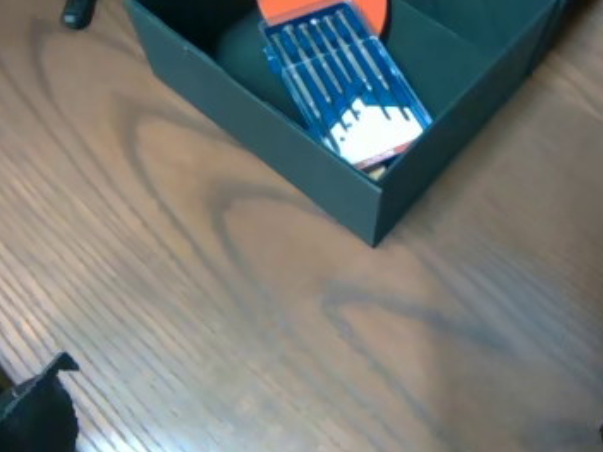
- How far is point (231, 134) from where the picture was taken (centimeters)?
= 37.7
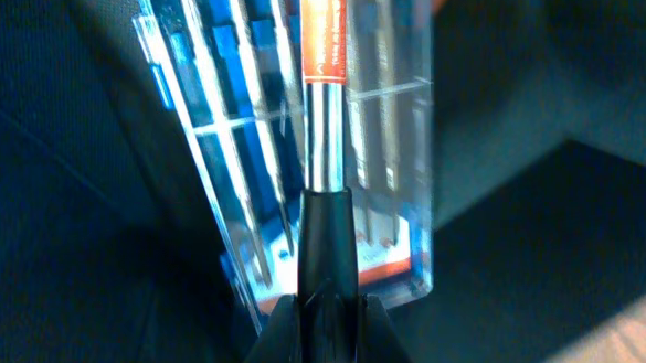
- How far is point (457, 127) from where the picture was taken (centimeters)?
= 15.1
